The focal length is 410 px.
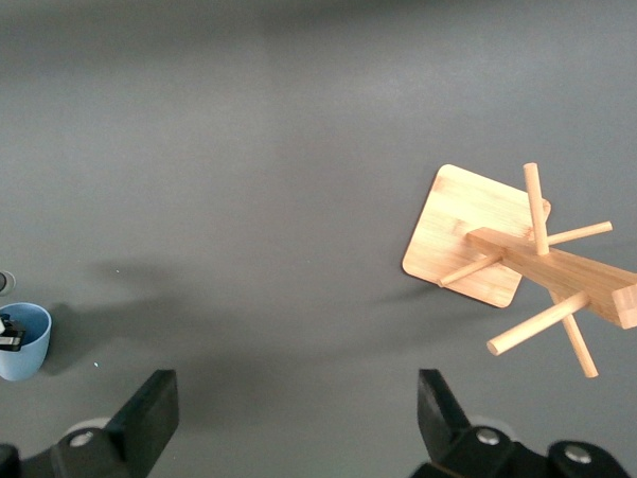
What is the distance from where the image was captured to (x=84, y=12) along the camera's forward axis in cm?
58.5

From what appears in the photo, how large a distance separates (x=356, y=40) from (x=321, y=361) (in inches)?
18.29

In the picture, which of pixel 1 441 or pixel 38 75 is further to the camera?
pixel 1 441

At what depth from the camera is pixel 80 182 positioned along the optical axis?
0.614 meters

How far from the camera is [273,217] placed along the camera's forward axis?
23.57 inches

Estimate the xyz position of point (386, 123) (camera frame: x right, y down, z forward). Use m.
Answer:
(0.095, -0.162, 0.573)

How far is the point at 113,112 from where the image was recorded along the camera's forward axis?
1.962 feet

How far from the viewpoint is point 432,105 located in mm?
566

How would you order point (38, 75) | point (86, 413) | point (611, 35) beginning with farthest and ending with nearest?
point (86, 413) > point (38, 75) > point (611, 35)

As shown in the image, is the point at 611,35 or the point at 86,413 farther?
the point at 86,413

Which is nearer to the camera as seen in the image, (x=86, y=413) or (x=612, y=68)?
(x=612, y=68)

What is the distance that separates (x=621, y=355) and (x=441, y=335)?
0.843ft

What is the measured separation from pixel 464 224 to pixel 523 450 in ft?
1.635

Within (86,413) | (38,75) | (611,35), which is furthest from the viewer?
(86,413)

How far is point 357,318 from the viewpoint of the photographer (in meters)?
0.607

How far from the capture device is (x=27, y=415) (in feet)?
2.175

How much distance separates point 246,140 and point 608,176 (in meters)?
0.506

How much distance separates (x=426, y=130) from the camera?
570 millimetres

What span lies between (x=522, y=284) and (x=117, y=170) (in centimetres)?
61.7

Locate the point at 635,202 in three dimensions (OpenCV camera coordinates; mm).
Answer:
(436, -50, 561)

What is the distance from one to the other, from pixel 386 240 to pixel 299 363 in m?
0.227

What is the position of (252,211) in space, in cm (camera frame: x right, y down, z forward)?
(-9.6, -4.0, 60.0)

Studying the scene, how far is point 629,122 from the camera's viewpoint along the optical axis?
1.805 ft
